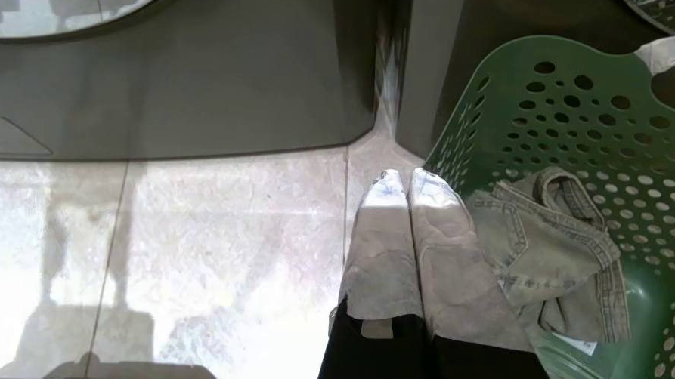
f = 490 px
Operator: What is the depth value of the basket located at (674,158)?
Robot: 486 millimeters
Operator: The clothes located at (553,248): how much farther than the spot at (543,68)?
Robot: 81 millimeters
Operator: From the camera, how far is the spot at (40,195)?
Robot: 758 millimeters
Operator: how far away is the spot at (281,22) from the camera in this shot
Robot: 498 millimeters
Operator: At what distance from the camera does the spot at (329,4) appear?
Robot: 479 millimeters
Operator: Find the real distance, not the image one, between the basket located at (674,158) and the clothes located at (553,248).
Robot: 157 millimeters
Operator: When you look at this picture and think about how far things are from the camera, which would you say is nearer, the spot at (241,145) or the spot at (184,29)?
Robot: The spot at (184,29)
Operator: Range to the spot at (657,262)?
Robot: 619 millimeters
